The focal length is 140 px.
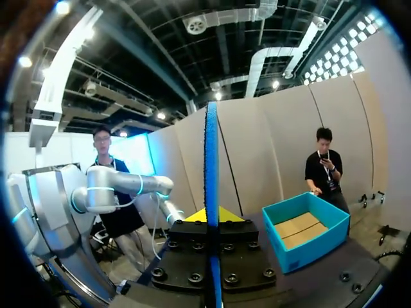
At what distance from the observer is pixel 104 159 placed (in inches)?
32.17

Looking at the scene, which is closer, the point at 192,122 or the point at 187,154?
the point at 192,122

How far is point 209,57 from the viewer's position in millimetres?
3939

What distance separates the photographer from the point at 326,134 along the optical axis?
1.058m

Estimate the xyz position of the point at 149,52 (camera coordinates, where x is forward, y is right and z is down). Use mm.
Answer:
(2449, -1731, -2798)

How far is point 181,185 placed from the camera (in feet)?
6.809

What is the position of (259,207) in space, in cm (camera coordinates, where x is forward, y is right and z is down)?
(171.3, 62.3, 68.0)

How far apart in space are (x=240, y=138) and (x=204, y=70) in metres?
4.451

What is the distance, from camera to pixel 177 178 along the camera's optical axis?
81.53 inches

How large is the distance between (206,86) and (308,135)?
17.391 feet

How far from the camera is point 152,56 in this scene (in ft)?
8.696

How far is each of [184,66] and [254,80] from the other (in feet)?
9.374

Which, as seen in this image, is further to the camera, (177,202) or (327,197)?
(177,202)

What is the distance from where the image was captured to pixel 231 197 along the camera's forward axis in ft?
5.525

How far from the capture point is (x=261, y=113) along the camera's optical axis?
5.613ft

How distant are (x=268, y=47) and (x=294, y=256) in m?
4.802

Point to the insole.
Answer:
(211, 161)

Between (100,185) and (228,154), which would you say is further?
(228,154)
